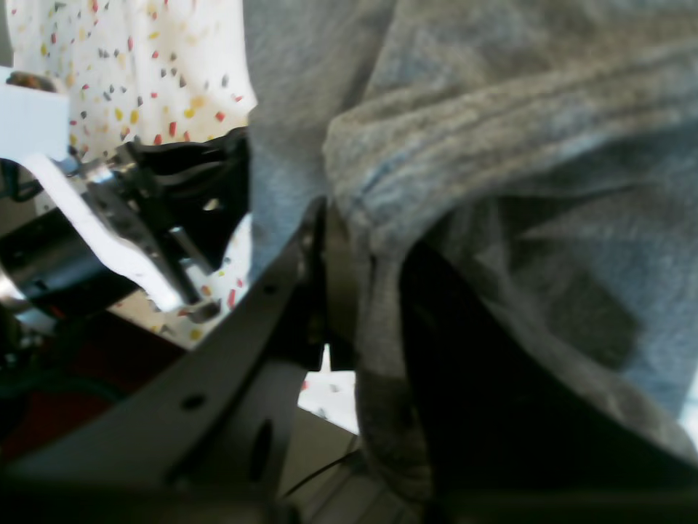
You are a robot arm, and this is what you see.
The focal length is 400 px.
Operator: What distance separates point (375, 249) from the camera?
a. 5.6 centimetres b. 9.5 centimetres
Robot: b
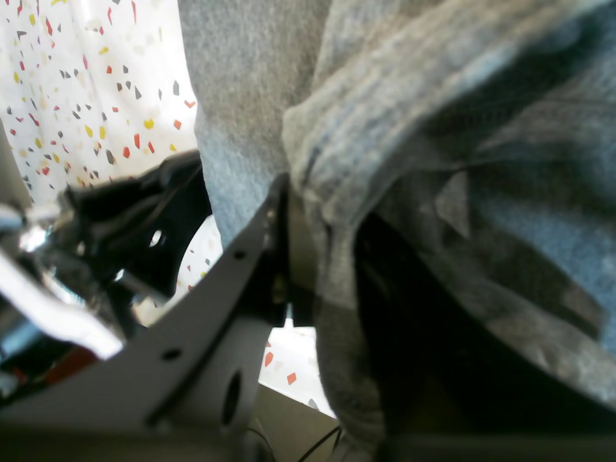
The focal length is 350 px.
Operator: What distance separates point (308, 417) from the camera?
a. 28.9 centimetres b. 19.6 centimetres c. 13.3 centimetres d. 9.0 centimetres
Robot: a
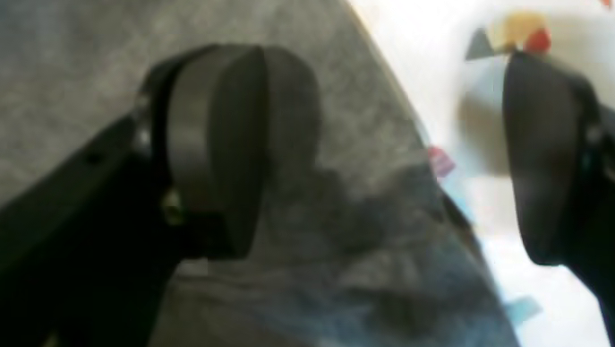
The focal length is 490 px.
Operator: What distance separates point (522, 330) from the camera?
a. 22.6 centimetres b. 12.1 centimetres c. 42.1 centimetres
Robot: b
